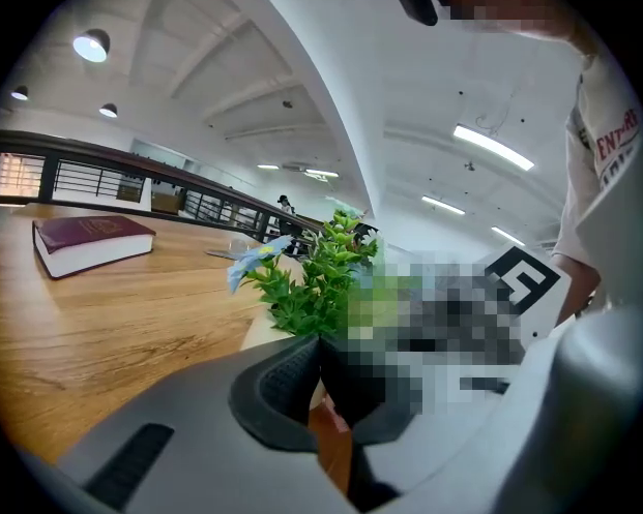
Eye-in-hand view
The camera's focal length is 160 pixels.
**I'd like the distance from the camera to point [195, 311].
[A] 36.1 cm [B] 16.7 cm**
[B]

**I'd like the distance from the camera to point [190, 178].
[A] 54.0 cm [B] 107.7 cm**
[A]

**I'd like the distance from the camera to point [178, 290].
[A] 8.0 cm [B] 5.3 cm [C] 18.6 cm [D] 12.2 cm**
[C]

